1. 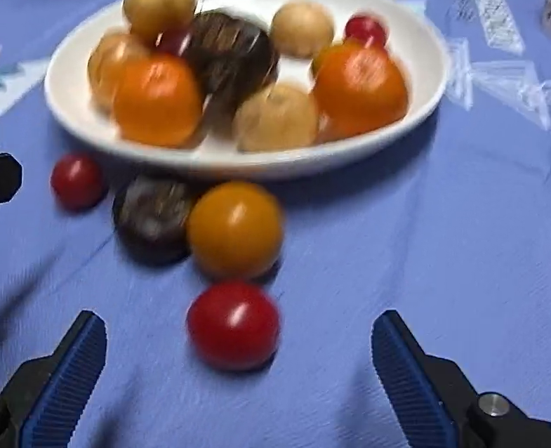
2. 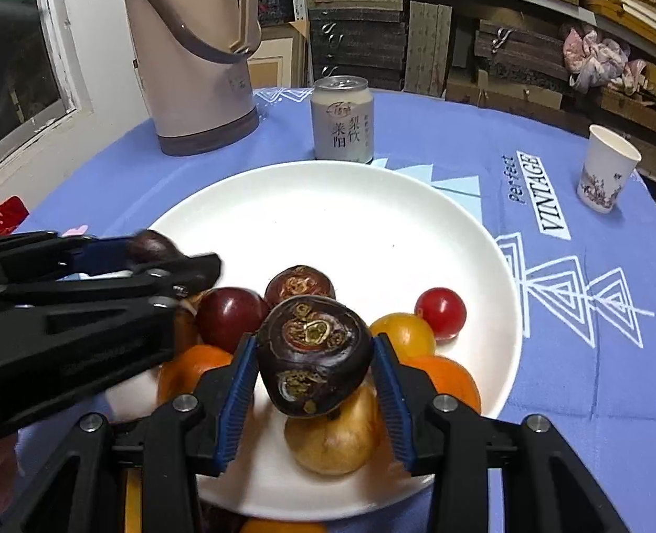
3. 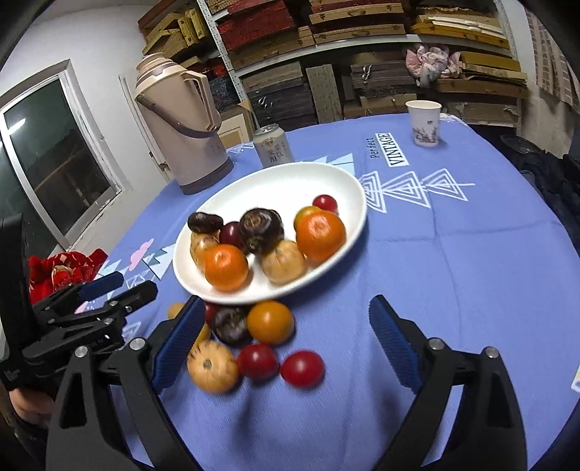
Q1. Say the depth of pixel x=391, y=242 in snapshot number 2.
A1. ~9.4 inches.

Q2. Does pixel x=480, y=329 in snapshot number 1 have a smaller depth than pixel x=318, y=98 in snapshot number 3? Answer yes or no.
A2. Yes.

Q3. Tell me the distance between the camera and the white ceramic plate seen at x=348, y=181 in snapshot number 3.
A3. ~10.7 inches.

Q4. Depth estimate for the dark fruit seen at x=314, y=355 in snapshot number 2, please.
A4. ~4.1 inches.

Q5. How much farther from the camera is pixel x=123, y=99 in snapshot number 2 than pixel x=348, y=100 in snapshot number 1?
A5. 35.1 inches.

